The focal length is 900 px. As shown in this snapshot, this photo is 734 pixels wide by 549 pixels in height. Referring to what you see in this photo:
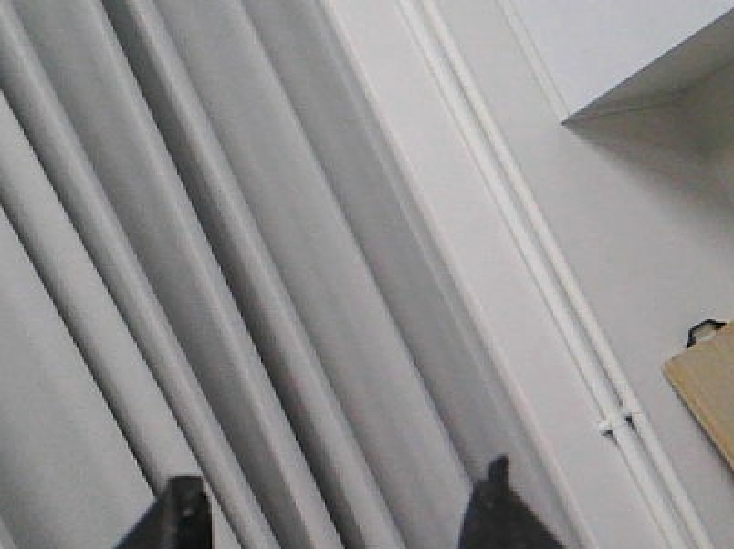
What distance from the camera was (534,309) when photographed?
3.723 ft

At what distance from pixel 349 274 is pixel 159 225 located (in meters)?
0.22

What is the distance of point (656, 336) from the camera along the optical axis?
4.189 feet

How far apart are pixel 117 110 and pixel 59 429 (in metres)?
0.32

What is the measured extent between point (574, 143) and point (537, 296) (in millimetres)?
301

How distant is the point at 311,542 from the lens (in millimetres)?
840

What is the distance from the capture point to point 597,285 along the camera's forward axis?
123.0 cm

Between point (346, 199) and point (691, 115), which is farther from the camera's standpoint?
point (691, 115)

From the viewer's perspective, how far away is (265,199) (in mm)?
947

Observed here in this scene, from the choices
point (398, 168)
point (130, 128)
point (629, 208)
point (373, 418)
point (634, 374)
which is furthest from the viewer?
point (629, 208)

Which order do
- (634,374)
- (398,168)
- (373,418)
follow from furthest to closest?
(634,374) > (398,168) > (373,418)

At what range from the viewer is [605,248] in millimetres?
1278

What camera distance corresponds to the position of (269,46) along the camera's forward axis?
1029 mm

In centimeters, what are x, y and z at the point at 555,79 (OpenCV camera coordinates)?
(28.2, -29.2, 136.6)

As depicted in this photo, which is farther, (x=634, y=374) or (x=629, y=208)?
(x=629, y=208)

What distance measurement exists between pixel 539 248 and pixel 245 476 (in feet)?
1.72

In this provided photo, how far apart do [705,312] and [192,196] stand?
0.86 meters

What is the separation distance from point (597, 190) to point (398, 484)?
603 mm

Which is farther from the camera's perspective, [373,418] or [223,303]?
[373,418]

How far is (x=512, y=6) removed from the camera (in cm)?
137.3

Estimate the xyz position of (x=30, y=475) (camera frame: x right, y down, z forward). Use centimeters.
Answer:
(-25.0, 14.9, 66.2)

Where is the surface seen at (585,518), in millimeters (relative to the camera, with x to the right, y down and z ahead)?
(248, 279, 1036)

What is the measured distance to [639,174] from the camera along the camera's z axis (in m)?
1.43
